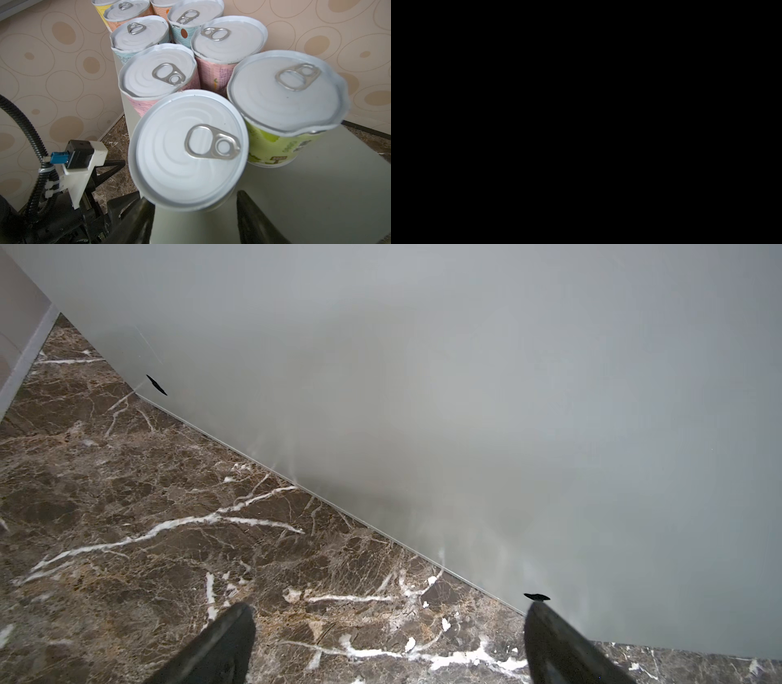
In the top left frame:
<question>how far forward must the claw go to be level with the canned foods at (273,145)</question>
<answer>0.4 in more.</answer>
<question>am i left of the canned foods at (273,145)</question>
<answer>yes</answer>
